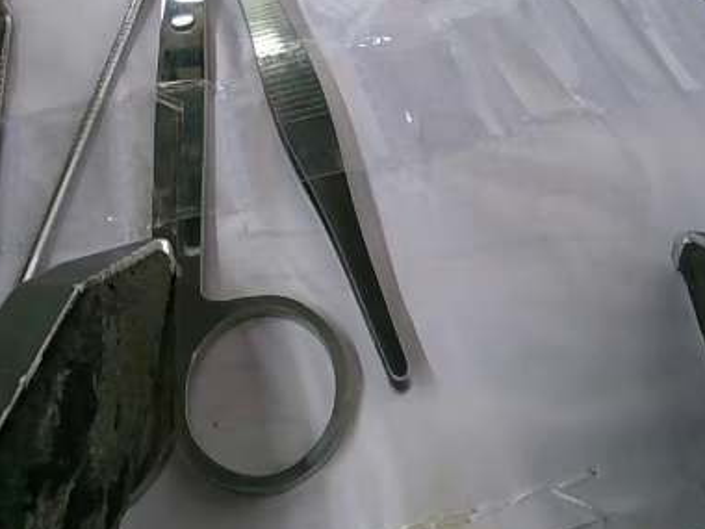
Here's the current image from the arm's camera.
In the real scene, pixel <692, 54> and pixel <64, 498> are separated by 11.2 cm, point to point.
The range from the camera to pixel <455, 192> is 11.0 cm.
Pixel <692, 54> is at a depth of 11.8 cm.
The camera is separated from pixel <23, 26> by 13.5 cm.
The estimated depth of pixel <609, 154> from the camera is 10.8 cm.
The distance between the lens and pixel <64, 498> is 6.6 cm.
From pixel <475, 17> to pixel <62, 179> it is 7.5 cm.
